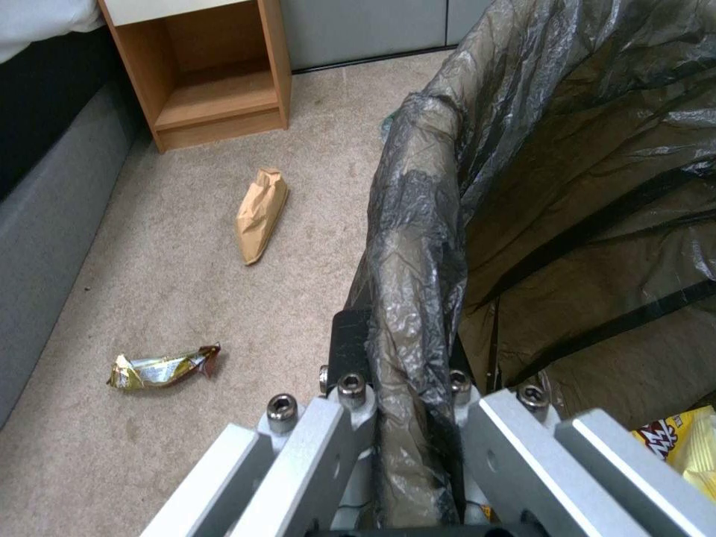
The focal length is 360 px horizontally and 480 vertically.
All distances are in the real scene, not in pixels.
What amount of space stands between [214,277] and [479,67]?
68.1cm

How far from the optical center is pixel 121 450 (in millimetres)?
555

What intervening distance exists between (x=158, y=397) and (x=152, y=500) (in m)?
0.133

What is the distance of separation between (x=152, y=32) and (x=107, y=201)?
0.405 m

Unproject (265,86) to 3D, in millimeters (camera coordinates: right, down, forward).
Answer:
(-277, -416, 1081)

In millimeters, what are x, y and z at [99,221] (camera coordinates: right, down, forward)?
(-632, -93, 881)

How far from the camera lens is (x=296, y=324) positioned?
2.156 feet

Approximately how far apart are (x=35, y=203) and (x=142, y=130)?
19.54 inches

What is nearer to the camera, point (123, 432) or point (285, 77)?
point (123, 432)

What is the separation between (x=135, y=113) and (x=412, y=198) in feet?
4.127

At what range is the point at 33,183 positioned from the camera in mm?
693

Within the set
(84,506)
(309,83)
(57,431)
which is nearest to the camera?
(84,506)

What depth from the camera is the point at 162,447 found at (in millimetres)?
553

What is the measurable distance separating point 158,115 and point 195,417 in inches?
29.75

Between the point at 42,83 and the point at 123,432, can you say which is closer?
the point at 123,432

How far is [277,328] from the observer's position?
25.87 inches

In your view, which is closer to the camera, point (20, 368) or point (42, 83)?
point (20, 368)

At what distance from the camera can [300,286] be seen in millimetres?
708

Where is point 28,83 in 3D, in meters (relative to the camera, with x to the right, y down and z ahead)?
(-0.633, -0.273, 0.693)

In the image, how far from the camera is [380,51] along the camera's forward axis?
4.091 feet

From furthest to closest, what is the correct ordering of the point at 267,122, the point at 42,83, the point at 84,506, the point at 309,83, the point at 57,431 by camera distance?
the point at 309,83 > the point at 267,122 > the point at 42,83 > the point at 57,431 > the point at 84,506

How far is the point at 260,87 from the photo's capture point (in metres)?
1.085

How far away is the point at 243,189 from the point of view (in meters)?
0.911
